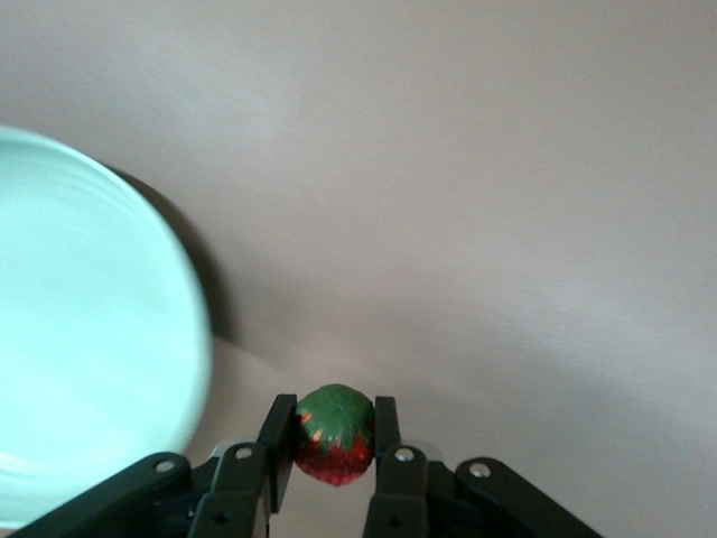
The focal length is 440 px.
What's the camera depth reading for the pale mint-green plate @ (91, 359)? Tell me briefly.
Roughly 232 mm from the viewpoint.
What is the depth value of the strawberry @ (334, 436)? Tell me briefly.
Somewhere near 133 mm.
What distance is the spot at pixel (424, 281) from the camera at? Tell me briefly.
About 232 mm from the camera.
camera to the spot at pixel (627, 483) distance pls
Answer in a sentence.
It's 244 mm away.
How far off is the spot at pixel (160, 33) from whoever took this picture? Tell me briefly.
Roughly 218 mm from the viewpoint.
